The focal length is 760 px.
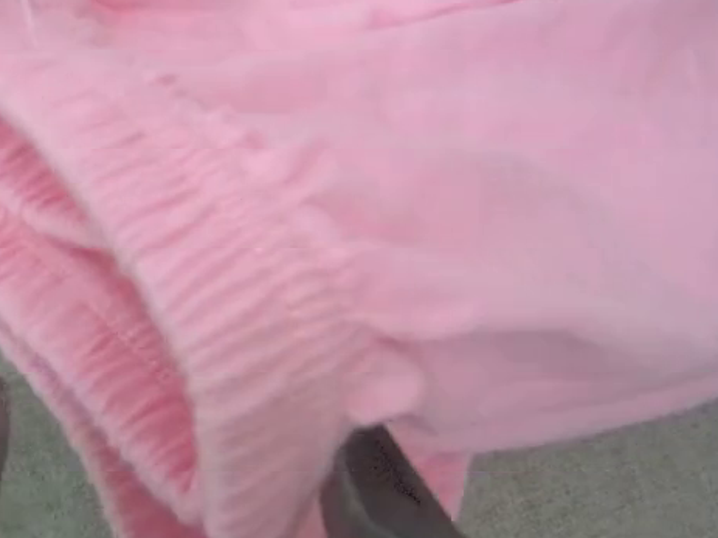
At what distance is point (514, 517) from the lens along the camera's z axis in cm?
17.4

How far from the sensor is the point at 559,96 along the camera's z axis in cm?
19.2

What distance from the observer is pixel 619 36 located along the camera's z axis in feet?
0.690

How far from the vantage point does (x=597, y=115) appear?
195mm
